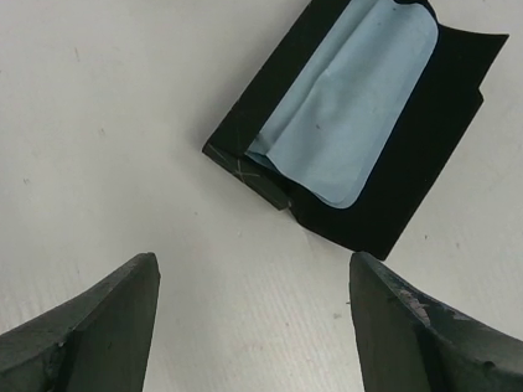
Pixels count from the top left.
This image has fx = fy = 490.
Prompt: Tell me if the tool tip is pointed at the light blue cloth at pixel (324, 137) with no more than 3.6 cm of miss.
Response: no

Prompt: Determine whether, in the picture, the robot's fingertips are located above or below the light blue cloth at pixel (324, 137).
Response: below

